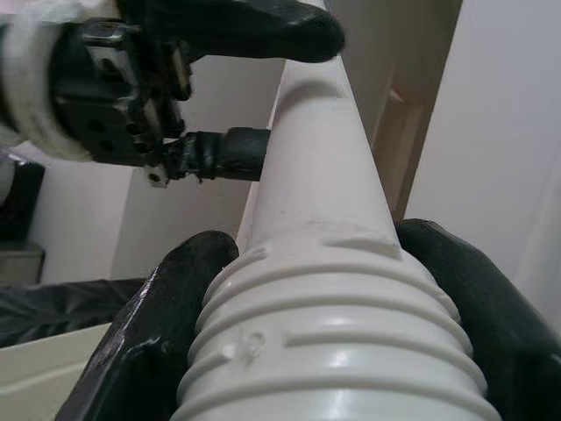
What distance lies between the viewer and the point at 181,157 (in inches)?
6.30

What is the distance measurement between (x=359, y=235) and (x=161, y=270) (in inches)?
1.54

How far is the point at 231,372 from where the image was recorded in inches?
2.25

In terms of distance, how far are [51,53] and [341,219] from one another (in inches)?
4.85

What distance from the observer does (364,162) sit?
0.297 feet

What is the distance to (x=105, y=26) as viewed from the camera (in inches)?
4.61

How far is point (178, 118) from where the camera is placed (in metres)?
0.155

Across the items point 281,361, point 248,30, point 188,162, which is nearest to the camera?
point 281,361

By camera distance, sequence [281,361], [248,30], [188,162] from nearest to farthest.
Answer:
[281,361] < [248,30] < [188,162]

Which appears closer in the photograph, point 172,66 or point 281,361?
point 281,361

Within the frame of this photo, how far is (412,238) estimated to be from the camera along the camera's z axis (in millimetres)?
80

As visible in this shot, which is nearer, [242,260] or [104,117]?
[242,260]

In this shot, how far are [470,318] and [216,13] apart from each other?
0.110 meters

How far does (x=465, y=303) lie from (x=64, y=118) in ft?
0.483

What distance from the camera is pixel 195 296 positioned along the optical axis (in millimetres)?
68

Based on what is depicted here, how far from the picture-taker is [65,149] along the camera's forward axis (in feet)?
0.474

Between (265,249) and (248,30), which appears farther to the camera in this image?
(248,30)

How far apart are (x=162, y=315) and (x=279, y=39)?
0.291ft

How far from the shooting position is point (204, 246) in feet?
0.260

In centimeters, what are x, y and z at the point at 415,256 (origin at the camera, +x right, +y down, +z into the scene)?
(3.0, 1.1, 7.8)

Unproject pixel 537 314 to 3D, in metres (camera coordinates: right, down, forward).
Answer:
(0.044, 0.019, 0.061)

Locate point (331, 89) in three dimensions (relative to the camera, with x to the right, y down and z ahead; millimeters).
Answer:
(18, -41, 123)

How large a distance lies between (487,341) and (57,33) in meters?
0.156
